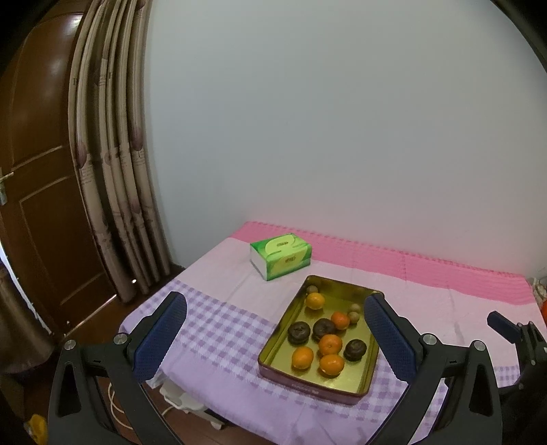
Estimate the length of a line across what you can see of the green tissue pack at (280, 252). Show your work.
Physical size ≈ 10.1 cm
Opposite edges: (276, 236), (286, 273)
Size in pixels = sqrt((286 - 276)^2 + (273 - 236)^2) = 38 px
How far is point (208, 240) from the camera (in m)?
1.005
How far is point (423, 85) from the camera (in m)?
0.359
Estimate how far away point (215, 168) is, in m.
0.798
